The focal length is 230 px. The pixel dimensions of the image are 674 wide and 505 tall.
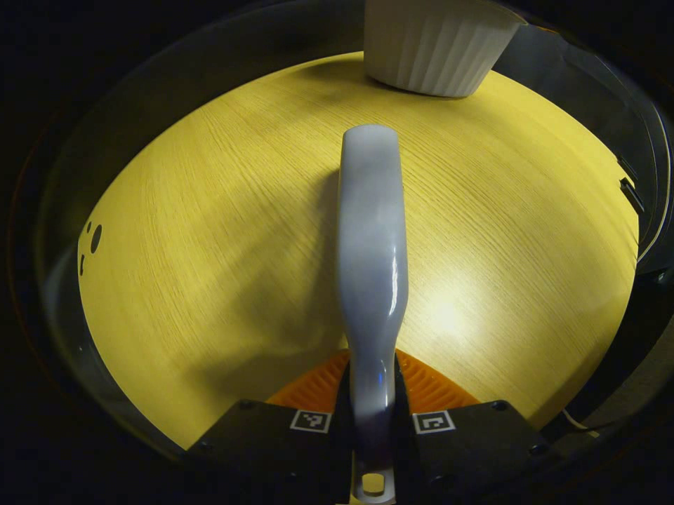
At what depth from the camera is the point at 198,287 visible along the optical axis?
157 mm

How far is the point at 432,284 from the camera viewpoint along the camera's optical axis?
0.470 feet

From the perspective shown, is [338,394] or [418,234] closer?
[338,394]

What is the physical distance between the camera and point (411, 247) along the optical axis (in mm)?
150

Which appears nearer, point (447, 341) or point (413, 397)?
point (413, 397)

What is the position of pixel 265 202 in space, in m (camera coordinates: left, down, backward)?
(0.057, -0.044, -0.167)

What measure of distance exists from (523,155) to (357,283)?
0.833 ft

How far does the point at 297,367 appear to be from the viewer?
13.8 centimetres

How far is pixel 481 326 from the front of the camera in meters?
0.133

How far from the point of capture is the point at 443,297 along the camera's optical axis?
0.141 meters

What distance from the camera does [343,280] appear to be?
8.7 centimetres

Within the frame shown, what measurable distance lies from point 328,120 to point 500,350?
0.278 meters

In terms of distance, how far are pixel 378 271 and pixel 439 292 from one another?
0.274 ft

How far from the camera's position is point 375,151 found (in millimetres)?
94

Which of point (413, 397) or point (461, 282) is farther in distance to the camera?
point (461, 282)

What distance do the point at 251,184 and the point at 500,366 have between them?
26.9 cm

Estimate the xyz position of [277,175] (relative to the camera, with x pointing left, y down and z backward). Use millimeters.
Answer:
(51, -71, -172)

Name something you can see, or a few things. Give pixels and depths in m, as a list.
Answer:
- broom handle (372, 266): 0.084 m
- tabletop (206, 266): 0.160 m
